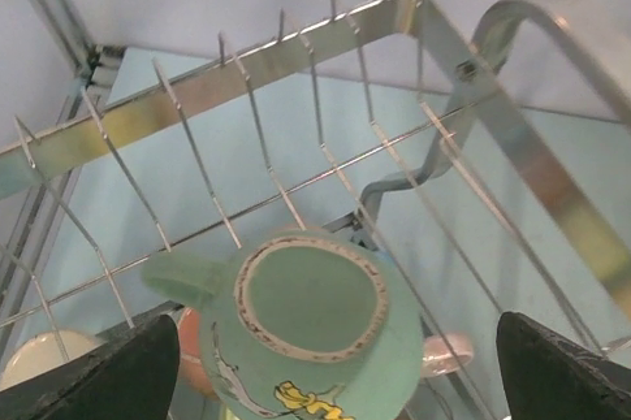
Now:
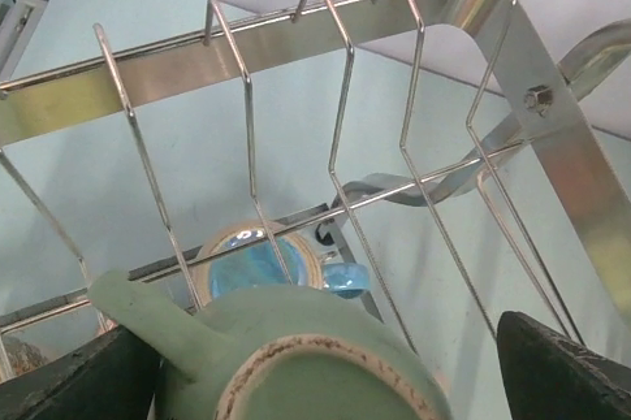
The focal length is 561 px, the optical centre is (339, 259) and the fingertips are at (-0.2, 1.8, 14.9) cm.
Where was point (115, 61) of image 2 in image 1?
[169, 84]
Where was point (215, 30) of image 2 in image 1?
[227, 58]
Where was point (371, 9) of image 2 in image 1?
[333, 31]
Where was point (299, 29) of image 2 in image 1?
[284, 51]
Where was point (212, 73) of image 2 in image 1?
[231, 90]
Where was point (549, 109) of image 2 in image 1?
[475, 78]
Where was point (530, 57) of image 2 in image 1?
[453, 43]
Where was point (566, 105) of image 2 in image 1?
[487, 74]
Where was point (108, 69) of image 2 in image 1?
[165, 90]
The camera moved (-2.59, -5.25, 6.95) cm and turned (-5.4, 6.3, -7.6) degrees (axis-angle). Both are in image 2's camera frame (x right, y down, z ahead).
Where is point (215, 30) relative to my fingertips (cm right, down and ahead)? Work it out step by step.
Match in image 1: (227, 58)
Lens distortion: small
Corrected for the turn = (227, 58) rotated by (5.4, -6.3, 7.6) degrees = (189, -29)
Disparity in y = -29 - 30 = -59 px
Pixels from centre = -29 - 259 = -288 px
Depth = (focal length · move down - pixels from centre · move ahead) / disparity = (561 · (-5.25) - (-288) · 6.95) / (-59) = (-2945.25 - (-2001.6)) / (-59) = -943.65 / (-59) = 16.0 cm
Right of the camera = (x - centre x) · depth / focal length = (215 - 339) · 16.0 / 561 = -3.5 cm
Down from the camera = (y - centre y) · depth / focal length = (30 - 259) · 16.0 / 561 = -6.5 cm
Offset = (right, down, depth) - fingertips = (-3.5, -6.5, 16.0) - (-0.2, 1.8, 14.9) = (-3.3, -8.3, 1.1) cm
Between the fingers? no
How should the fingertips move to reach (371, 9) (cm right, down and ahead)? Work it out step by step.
Match in image 1: (333, 31)
Lens distortion: small
Corrected for the turn = (333, 31) rotated by (5.4, -6.3, 7.6) degrees = (305, -37)
Disparity in x = 305 - 371 = -66 px
Pixels from centre = 305 - 339 = -34 px
Depth = (focal length · move right - pixels from centre · move ahead) / disparity = (561 · (-2.59) - (-34) · 6.95) / (-66) = (-1452.99 - (-236.3)) / (-66) = -1216.69 / (-66) = 18.4 cm
Right of the camera = (x - centre x) · depth / focal length = (371 - 339) · 18.4 / 561 = 1.0 cm
Down from the camera = (y - centre y) · depth / focal length = (9 - 259) · 18.4 / 561 = -8.2 cm
Offset = (right, down, depth) - fingertips = (1.0, -8.2, 18.4) - (-0.2, 1.8, 14.9) = (1.2, -10.0, 3.5) cm
Between the fingers? no
